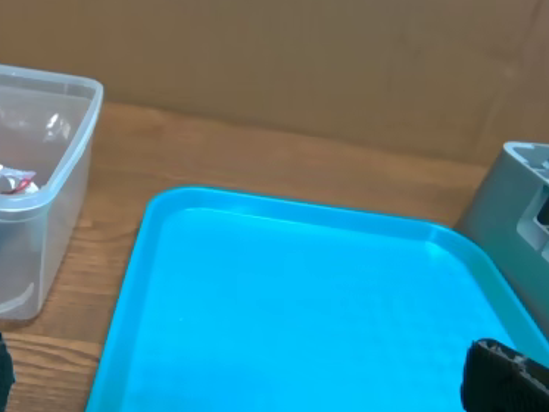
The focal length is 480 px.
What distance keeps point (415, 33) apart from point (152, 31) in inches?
12.29

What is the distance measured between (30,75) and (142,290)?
19.7 centimetres

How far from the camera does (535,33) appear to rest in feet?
1.901

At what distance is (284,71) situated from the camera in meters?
0.587

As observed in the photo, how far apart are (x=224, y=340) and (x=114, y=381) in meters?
0.076

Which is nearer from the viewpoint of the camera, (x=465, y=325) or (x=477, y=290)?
(x=465, y=325)

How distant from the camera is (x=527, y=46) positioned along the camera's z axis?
0.588m

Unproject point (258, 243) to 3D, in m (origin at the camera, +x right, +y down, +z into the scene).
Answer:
(-0.015, 0.031, 0.402)

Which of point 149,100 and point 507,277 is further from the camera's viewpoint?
point 149,100

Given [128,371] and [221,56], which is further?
[221,56]

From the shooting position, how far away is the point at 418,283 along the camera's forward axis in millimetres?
407

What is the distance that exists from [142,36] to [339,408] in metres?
0.462

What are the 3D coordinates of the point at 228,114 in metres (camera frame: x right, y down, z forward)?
(-0.060, -0.120, 0.615)

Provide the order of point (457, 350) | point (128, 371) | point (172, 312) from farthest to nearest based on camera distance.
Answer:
1. point (457, 350)
2. point (172, 312)
3. point (128, 371)

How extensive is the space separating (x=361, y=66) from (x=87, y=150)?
1.262ft

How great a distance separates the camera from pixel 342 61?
0.584m

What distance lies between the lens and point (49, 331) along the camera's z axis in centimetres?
28.4

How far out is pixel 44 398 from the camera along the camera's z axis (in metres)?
0.249

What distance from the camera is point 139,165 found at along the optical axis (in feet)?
1.546

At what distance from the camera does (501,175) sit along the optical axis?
17.35 inches

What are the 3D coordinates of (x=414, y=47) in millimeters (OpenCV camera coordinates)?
(166, -190, 580)

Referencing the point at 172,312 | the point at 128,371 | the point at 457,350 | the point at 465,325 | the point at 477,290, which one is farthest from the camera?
the point at 477,290

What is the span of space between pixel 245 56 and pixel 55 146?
269mm
